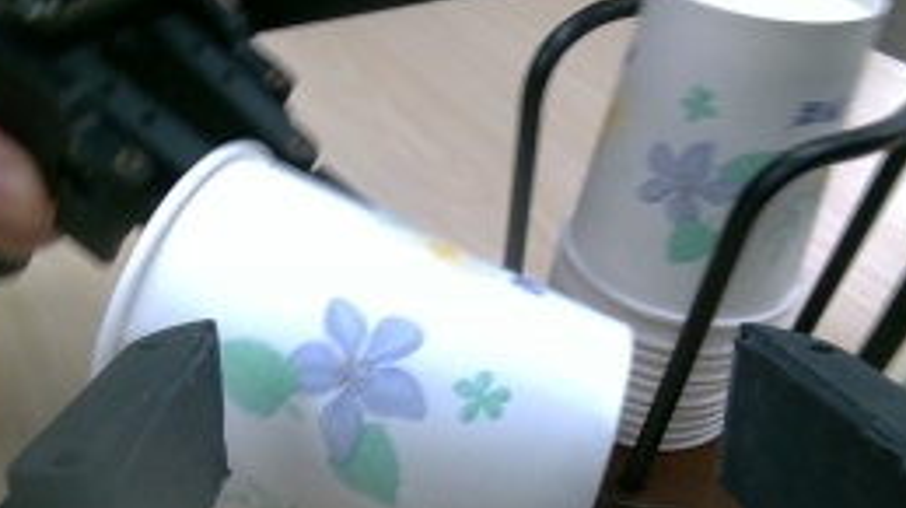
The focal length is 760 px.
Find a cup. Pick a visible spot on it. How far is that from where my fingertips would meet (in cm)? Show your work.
Where the fingertips would meet: pixel (467, 380), depth ≈ 11.2 cm
Cup: pixel (428, 380), depth ≈ 12.3 cm
Ahead = object depth − fingertip depth = 12.3 − 11.2 = 1.1 cm
Right of the fingertips ≈ -0.5 cm
Down from the fingertips ≈ 0.1 cm
Straight-line distance = √(ahead² + right² + down²) = √(1.1² + (-0.5)² + 0.1²) = 1.2 cm
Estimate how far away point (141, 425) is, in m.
0.071
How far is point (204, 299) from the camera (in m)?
0.123
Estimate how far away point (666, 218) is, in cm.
19.5
